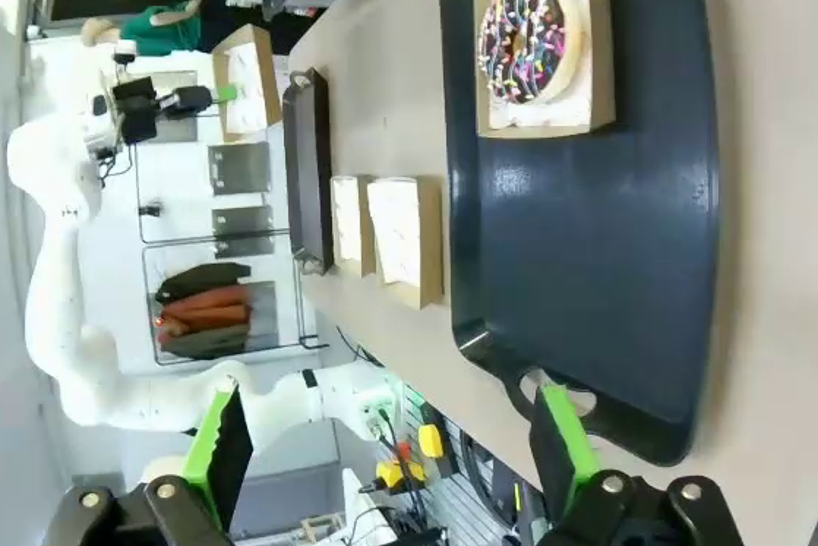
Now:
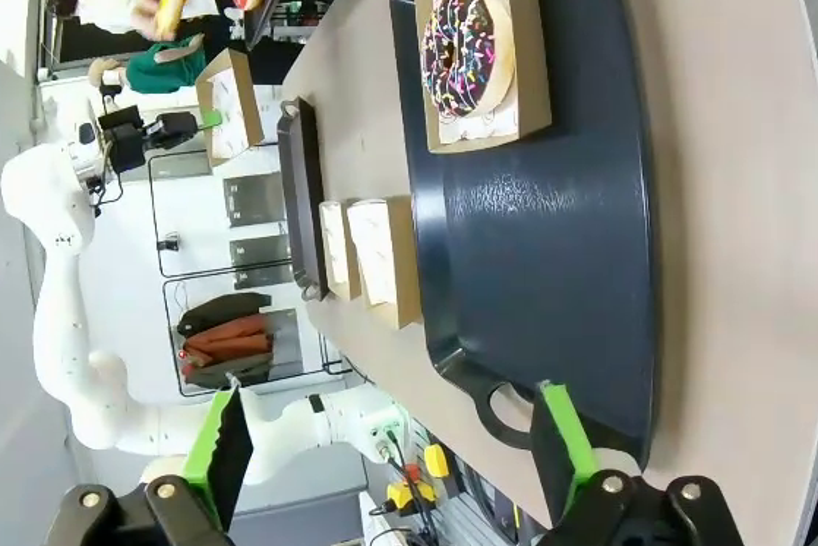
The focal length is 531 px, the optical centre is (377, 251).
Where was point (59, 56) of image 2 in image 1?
[50, 14]
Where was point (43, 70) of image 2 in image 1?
[33, 28]
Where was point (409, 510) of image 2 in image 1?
[398, 488]
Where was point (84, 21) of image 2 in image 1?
out of view
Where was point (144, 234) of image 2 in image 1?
[125, 199]
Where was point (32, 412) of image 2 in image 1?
[7, 375]
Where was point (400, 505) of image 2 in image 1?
[390, 484]
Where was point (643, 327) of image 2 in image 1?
[693, 321]
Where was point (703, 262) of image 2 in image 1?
[758, 265]
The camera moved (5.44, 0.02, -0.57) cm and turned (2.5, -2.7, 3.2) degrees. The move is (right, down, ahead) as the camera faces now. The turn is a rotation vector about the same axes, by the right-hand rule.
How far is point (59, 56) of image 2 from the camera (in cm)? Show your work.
In image 1: (50, 14)
Lens distortion: too large to triangulate
Depth ≈ 413.0 cm
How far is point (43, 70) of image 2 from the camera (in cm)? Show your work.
In image 1: (33, 28)
Lens distortion: too large to triangulate
Depth ≈ 411.8 cm
